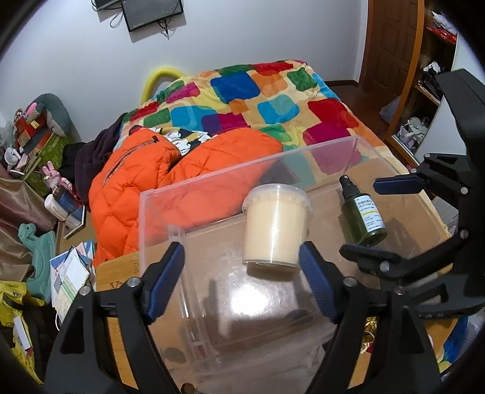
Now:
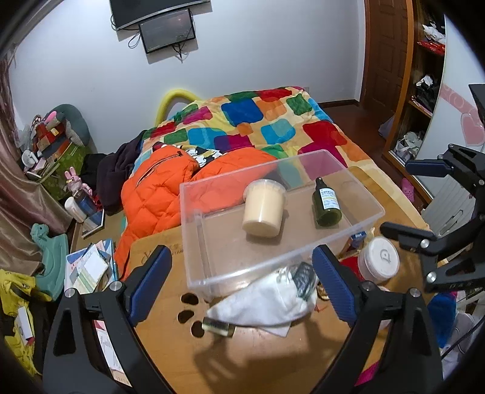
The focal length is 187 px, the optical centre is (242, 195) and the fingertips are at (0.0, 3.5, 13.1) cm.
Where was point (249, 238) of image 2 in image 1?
[252, 271]
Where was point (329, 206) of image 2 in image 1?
[375, 227]
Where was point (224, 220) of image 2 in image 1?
[215, 239]
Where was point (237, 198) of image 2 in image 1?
[233, 205]
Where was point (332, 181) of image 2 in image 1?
[357, 177]
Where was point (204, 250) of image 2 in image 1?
[186, 287]
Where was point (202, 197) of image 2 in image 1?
[181, 202]
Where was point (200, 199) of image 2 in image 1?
[178, 207]
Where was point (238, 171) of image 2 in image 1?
[232, 168]
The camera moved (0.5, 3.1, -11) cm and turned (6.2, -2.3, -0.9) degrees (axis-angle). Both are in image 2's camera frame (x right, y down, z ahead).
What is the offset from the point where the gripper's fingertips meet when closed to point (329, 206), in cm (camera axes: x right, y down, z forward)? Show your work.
In image 1: (375, 227)
Lens distortion: too large to triangulate
Depth ≈ 24.5 cm
Right of the camera ≈ 12.4 cm
Down from the camera ≈ 1.6 cm
Offset = (right, down, depth) - fingertips = (12.4, 1.6, 24.5) - (0.0, 3.5, 13.1) = (12.4, -1.9, 11.4) cm
Between the fingers? no
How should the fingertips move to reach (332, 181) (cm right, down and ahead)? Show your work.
In image 1: (357, 177)
Lens distortion: too large to triangulate
Depth ≈ 30.2 cm
Right of the camera ≈ 15.8 cm
Down from the camera ≈ -2.5 cm
Offset = (right, down, depth) - fingertips = (15.8, -2.5, 30.2) - (0.0, 3.5, 13.1) = (15.8, -6.0, 17.1) cm
Between the fingers? no
